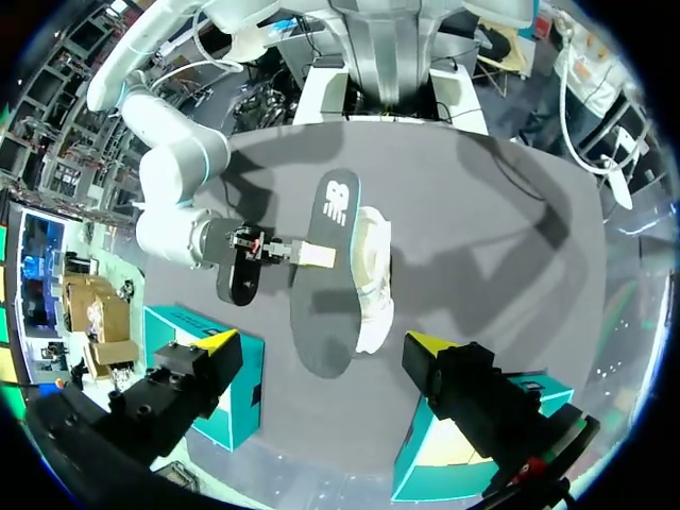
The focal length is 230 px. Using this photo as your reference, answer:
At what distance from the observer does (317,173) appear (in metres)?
0.55

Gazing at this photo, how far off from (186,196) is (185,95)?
2.93 m

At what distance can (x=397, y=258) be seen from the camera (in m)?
0.47

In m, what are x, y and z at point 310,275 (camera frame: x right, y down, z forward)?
(-0.026, 0.026, 0.271)

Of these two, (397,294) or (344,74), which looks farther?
(344,74)

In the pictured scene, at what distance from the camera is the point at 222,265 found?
26.6 centimetres

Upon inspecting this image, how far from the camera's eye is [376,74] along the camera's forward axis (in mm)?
620

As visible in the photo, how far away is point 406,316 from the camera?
0.45 m

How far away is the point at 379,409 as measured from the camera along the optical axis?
425 millimetres

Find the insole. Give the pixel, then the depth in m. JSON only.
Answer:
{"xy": [325, 276], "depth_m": 0.266}

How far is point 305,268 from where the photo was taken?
0.897 ft

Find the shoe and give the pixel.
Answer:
[372,271]

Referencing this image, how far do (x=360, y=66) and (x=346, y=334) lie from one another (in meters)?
0.90

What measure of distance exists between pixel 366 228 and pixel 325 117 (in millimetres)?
635

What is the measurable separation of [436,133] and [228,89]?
8.157 ft

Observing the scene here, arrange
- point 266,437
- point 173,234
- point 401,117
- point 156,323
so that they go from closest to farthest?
point 173,234, point 266,437, point 156,323, point 401,117

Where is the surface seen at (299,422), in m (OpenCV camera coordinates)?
(-0.086, 0.439, 0.464)

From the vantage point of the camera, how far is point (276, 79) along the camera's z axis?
1.34m

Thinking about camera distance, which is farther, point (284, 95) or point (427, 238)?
point (284, 95)
